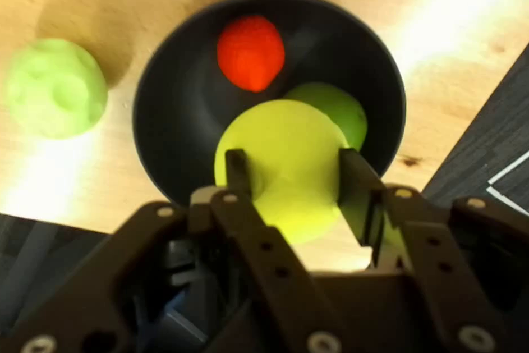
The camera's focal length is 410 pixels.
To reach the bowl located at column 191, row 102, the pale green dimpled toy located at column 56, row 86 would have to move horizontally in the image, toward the right.
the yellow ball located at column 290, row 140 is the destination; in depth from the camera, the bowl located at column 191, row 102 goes closer
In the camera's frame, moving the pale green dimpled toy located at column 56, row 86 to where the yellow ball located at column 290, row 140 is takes 13.2 cm to the right, 3.8 cm down and 8.5 cm back.
